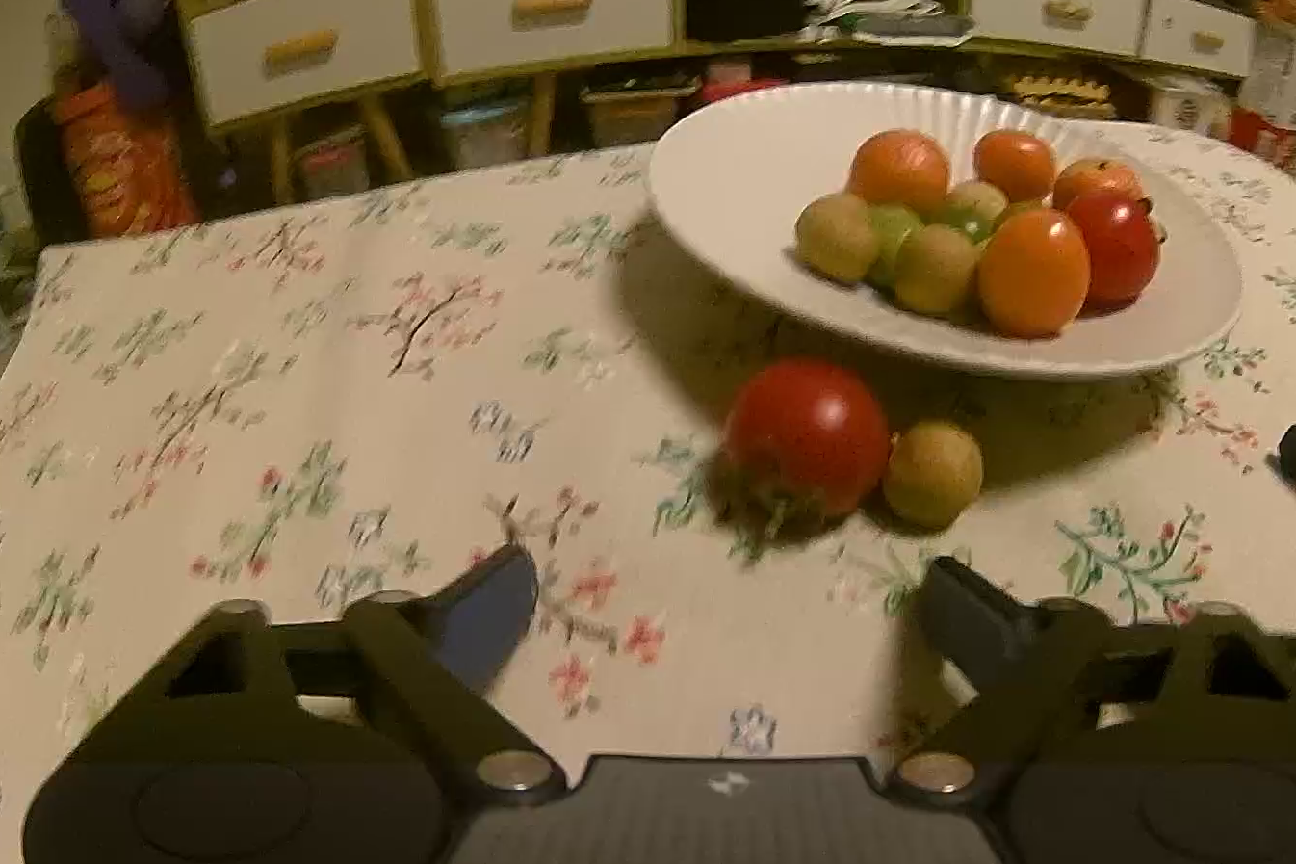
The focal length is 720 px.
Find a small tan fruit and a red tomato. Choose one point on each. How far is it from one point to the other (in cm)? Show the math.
Small tan fruit: pixel (933, 473), depth: about 15.9 cm
Red tomato: pixel (808, 437), depth: about 15.5 cm
Offset across the image: about 3.1 cm
Depth offset = 15.9 - 15.5 = 0.4 cm
Straight-line distance = sqrt(offset across the image^2 + depth offset^2) = sqrt(3.1^2 + 0.4^2) = 3.1 cm
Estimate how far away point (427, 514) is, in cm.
16.6
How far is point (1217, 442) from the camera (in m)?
0.19
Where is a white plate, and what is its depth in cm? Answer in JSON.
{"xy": [750, 192], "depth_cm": 25.2}
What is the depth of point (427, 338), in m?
0.22
